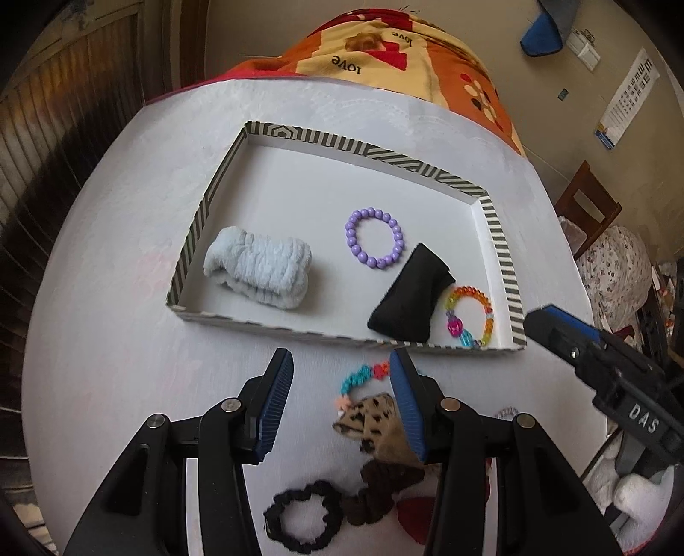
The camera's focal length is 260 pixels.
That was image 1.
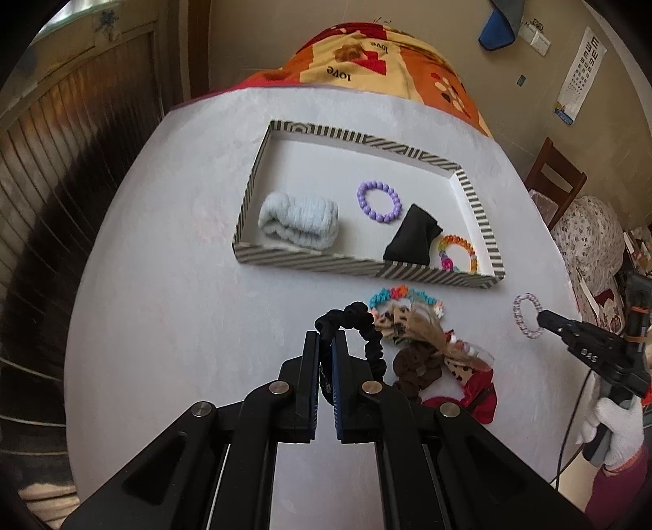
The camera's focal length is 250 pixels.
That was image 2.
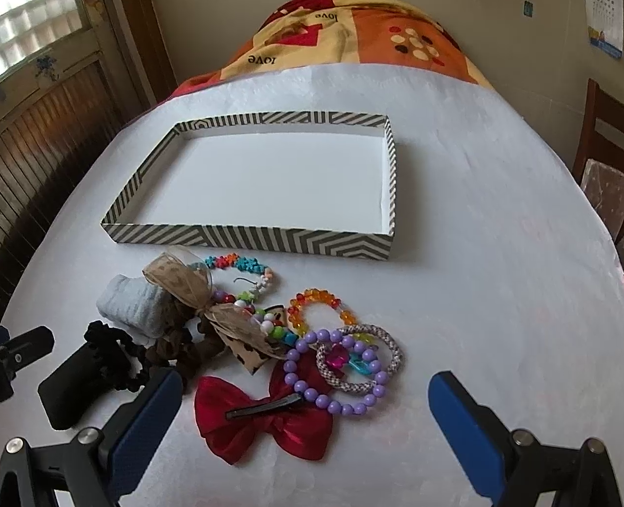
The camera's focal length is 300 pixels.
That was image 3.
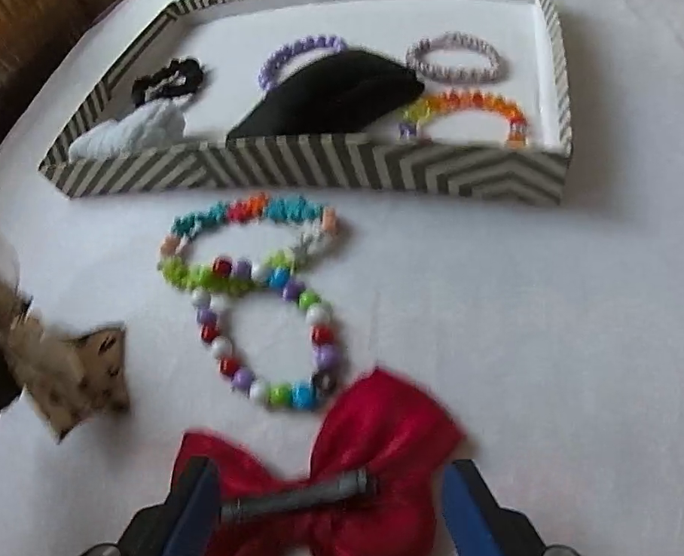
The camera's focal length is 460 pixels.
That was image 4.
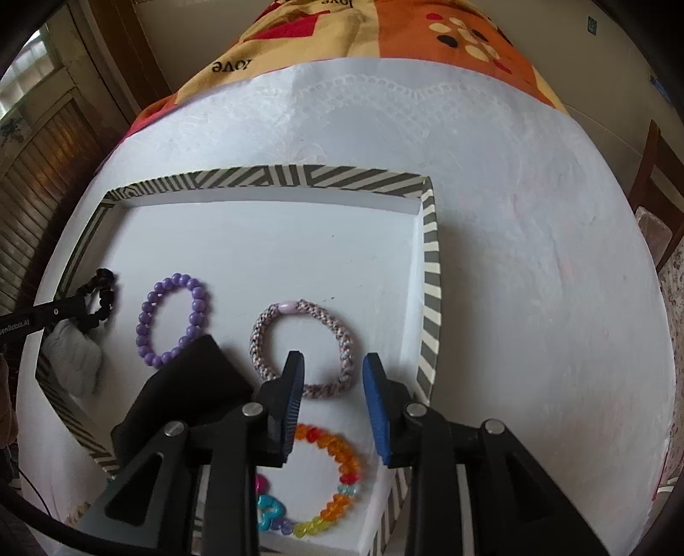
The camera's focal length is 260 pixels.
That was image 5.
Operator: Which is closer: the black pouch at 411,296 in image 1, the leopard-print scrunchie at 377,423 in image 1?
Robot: The leopard-print scrunchie is nearer.
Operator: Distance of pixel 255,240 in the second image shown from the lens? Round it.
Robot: Its depth is about 26 cm.
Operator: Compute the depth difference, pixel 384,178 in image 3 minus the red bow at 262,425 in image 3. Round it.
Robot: Looks like 17 cm.
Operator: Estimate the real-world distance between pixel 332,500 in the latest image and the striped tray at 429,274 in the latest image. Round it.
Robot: Around 13 cm, point to point.
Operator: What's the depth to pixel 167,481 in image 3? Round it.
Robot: About 16 cm.
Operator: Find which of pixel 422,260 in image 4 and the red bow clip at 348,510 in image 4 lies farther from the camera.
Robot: Pixel 422,260 in image 4 lies farther out.
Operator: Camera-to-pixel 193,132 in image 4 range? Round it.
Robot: Looks like 29 cm.
